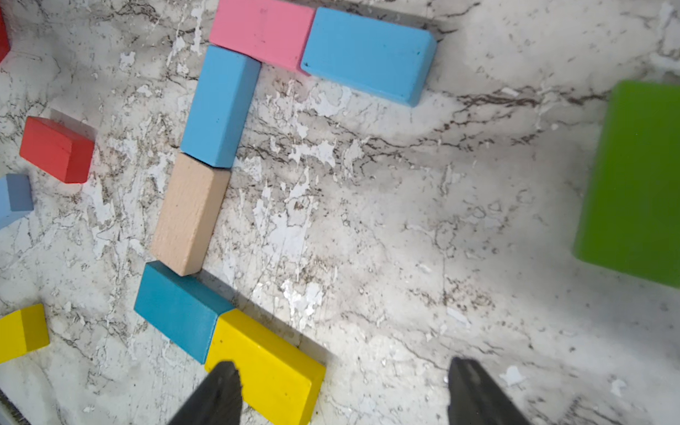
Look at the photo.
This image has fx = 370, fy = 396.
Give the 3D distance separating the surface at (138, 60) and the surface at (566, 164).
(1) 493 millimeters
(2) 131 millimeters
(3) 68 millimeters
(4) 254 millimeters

4

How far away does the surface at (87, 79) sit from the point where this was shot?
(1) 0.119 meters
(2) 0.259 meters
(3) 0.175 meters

2

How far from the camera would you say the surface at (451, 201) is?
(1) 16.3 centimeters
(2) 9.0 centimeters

1

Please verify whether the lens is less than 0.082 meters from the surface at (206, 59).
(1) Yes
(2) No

2

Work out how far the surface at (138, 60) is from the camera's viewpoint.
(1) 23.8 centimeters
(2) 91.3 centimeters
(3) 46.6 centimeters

1

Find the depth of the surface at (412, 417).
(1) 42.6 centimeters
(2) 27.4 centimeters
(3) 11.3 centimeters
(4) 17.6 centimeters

4

